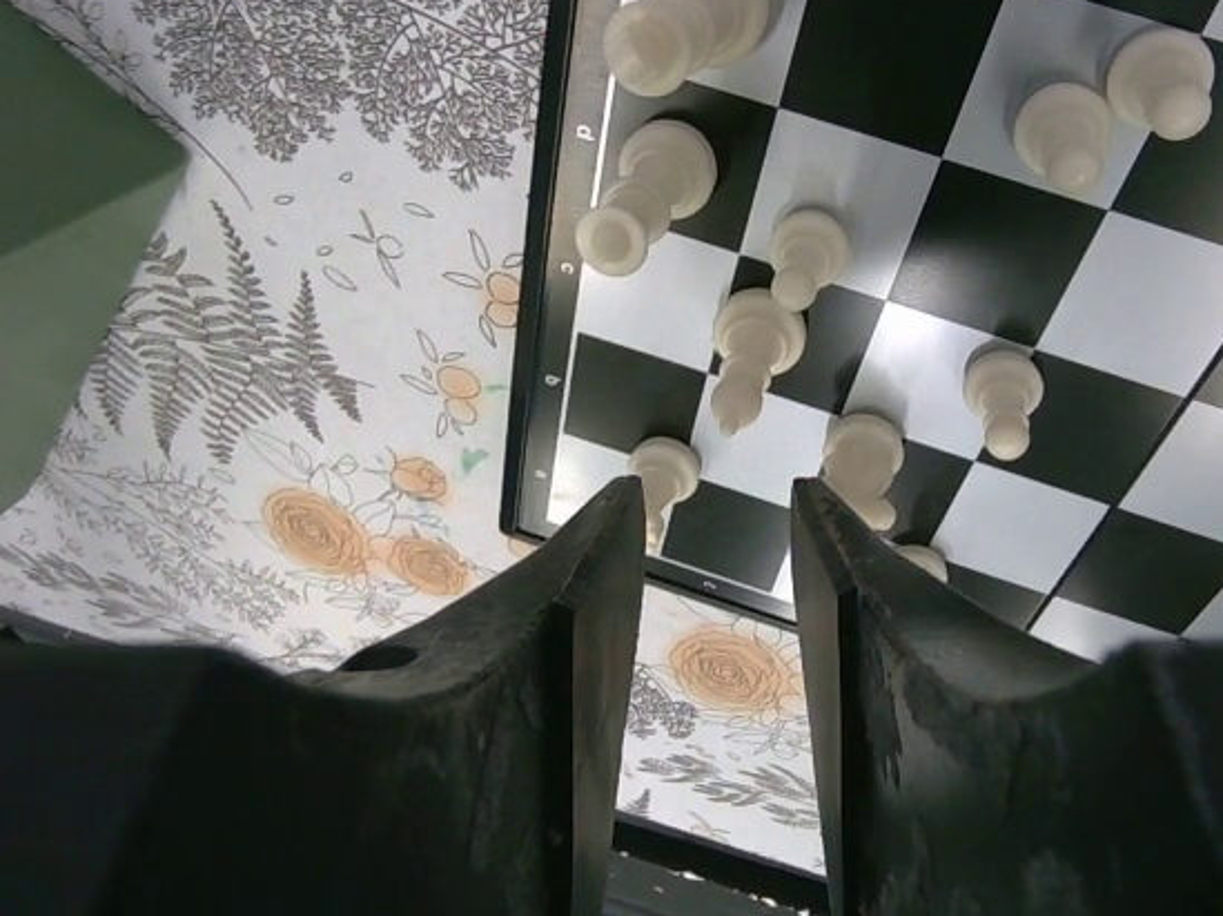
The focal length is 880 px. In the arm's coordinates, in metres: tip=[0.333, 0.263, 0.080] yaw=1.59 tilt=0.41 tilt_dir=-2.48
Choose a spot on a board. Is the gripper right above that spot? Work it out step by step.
Board: at (1215, 313)
Going straight down, the gripper lands at: (738, 442)
Error right in the image ≈ 0.085 m
Error up in the image ≈ 0.020 m
Image right, in the arm's axes = (cos(yaw), sin(yaw)) = (cos(1.59), sin(1.59)) = (-0.019, 1.000)
Image up, in the arm's axes = (-sin(yaw), cos(yaw)) = (-1.000, -0.019)
Move = error right · image right + error up · image up = 0.085 · (-0.019, 1.000) + 0.020 · (-1.000, -0.019) = (-0.022, 0.085) m
Target = tip + move = (0.333, 0.263) + (-0.022, 0.085) = (0.311, 0.348) m
Length of the move = √((-0.022)² + 0.085²) = 0.088 m
Lined up (within 0.02 m)? 0.088 ≥ 0.02, so no
